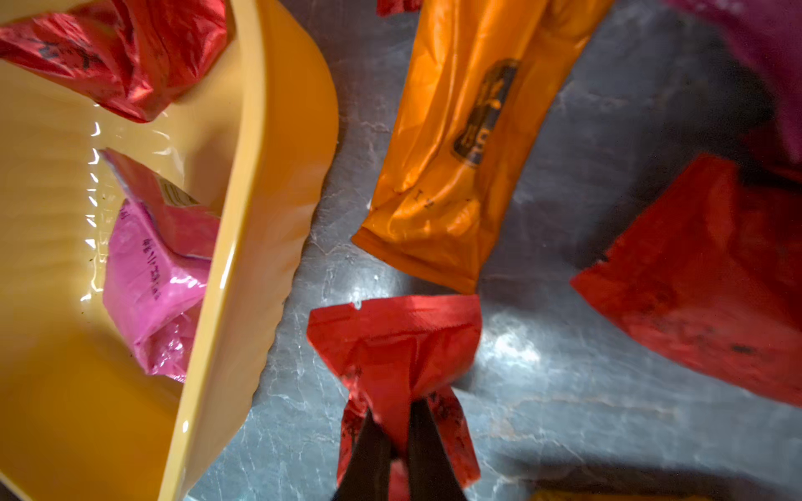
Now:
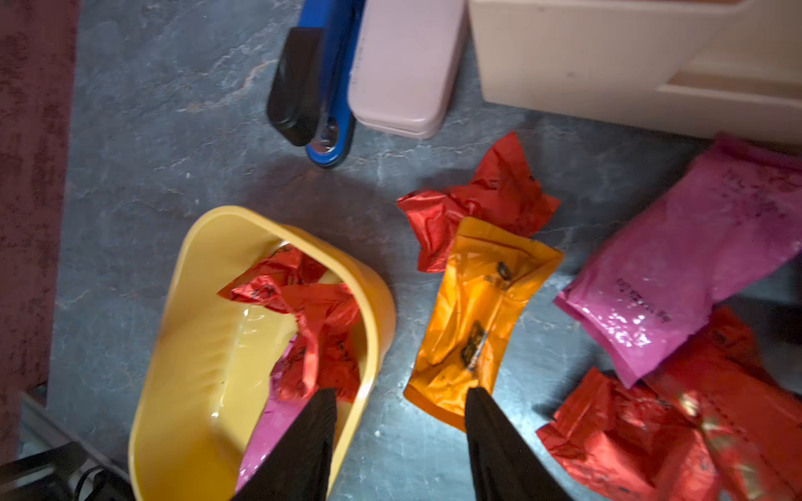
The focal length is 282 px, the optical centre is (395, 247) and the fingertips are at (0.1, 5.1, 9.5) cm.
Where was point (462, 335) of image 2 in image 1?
[458, 114]
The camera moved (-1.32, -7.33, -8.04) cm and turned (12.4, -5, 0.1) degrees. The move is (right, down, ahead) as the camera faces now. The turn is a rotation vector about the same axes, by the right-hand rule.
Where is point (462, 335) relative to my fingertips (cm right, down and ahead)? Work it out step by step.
Same point in image 1: (458, 114)
Lens distortion: small
Without the rotation = (458, 114) rotated by (-12.4, 5, -0.1) degrees = (479, 181)
Parallax in y = 181 − 335 = -154 px
Pixels from centre = 181 − 247 = -66 px
Depth = (focal length × move down − pixels from centre × move ahead) / parallax = (282 × (-7.33) − (-66) × (-8.04)) / (-154) = (-2067.06 − 530.64) / (-154) = -2597.7 / (-154) = 16.9 cm
Right of the camera ≈ 4.0 cm
Down from the camera ≈ 4.9 cm
From the fingertips = (right, down, depth) − fingertips = (4.0, 4.9, 16.9) − (0.1, 5.1, 9.5) = (3.9, -0.2, 7.4) cm
If I closed now, would that point be between the fingertips? no
